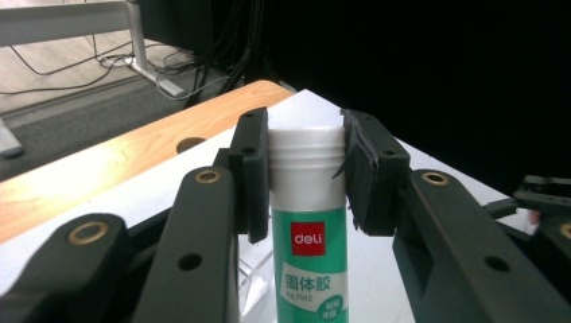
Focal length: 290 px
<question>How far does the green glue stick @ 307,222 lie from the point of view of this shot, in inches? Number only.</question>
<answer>4</answer>
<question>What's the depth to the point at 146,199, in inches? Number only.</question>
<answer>12</answer>
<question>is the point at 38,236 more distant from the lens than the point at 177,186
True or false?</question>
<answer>false</answer>
